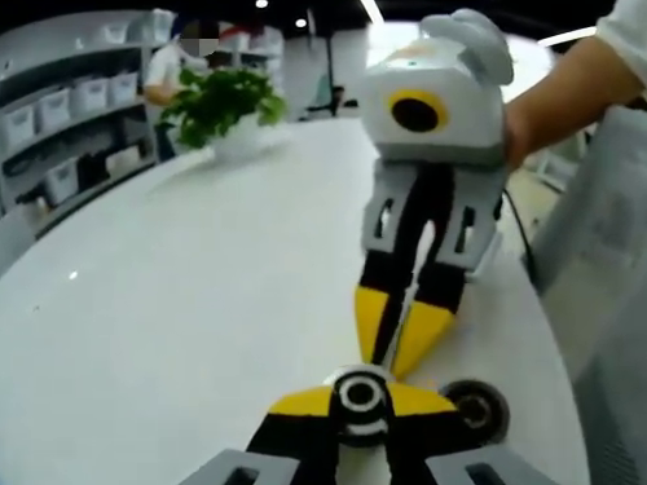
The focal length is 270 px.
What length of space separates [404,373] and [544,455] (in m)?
0.098

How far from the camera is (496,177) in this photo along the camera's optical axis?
12.7cm

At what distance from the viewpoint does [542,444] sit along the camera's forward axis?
0.079 metres

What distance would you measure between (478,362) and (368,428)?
0.085 metres

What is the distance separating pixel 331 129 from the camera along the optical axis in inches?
45.77

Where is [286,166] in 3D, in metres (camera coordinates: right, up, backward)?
(-0.087, 0.175, -0.613)

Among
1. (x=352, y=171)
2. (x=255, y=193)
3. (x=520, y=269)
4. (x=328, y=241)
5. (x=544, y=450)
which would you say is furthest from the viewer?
(x=352, y=171)

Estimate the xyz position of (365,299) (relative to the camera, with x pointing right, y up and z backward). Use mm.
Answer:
(23, -32, -150)

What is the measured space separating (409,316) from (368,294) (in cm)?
2.7

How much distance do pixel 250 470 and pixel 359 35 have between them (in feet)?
17.844

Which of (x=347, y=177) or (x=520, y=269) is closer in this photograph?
(x=520, y=269)

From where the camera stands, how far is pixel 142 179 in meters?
0.852

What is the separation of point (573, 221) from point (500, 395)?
18.8 centimetres

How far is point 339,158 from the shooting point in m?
0.623

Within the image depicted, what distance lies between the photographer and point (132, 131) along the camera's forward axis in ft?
6.994

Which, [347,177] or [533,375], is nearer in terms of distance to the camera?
[533,375]

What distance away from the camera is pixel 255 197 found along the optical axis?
438 mm

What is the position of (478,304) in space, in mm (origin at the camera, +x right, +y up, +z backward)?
(117, -46, -181)

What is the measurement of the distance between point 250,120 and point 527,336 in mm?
766

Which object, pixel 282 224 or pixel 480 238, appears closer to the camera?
pixel 480 238

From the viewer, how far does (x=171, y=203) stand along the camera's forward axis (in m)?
0.489

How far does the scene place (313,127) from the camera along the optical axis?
1.350 meters

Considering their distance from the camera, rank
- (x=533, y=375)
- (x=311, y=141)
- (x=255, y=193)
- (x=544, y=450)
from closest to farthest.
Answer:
(x=544, y=450) → (x=533, y=375) → (x=255, y=193) → (x=311, y=141)
